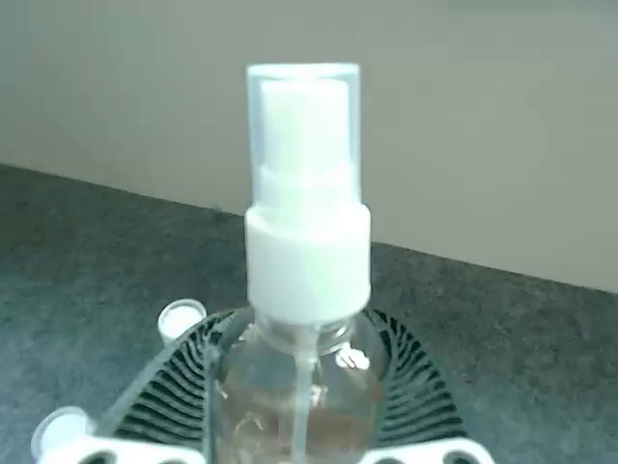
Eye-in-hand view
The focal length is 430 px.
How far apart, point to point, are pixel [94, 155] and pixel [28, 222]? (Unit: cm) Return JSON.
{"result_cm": 8.7}
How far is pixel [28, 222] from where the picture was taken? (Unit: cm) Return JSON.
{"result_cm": 41.0}
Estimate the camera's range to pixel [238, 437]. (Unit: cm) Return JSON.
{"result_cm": 9.1}
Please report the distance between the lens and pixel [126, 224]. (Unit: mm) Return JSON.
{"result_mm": 405}
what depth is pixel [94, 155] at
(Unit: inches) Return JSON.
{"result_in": 16.5}
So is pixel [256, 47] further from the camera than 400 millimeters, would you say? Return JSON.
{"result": false}
